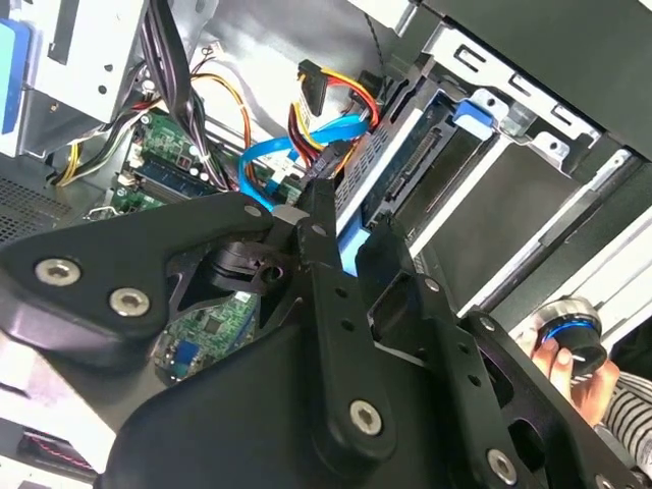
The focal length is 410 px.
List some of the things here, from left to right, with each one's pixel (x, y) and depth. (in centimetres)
black cable bundle: [117, 125], 31.4 cm
black cable bundle: [163, 49], 18.7 cm
green motherboard: [171, 163], 33.3 cm
green motherboard: [198, 339], 44.0 cm

